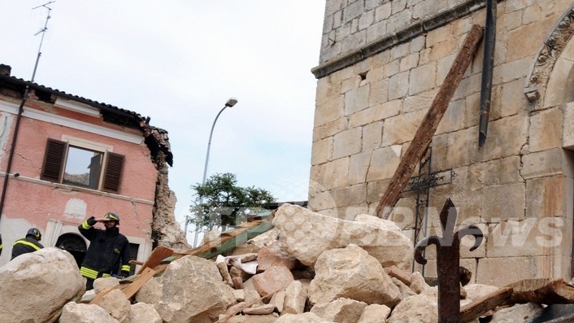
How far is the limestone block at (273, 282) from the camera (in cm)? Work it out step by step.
Edge pixels: (256, 290), (289, 270)
Real size ≈ 26.3 cm
Size in pixels = √((289 − 256)² + (290 − 270)²) = 39 px
Focal length ≈ 520 px
Depth = focal length × real size / size in pixels = 520 × 26.3 / 39 = 350.7 cm
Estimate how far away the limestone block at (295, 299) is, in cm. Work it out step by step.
Edge pixels: (298, 280), (293, 314)
Real size ≈ 20.4 cm
Size in pixels = √((298 − 293)² + (314 − 280)²) = 34 px
Depth = focal length × real size / size in pixels = 520 × 20.4 / 34 = 312.0 cm
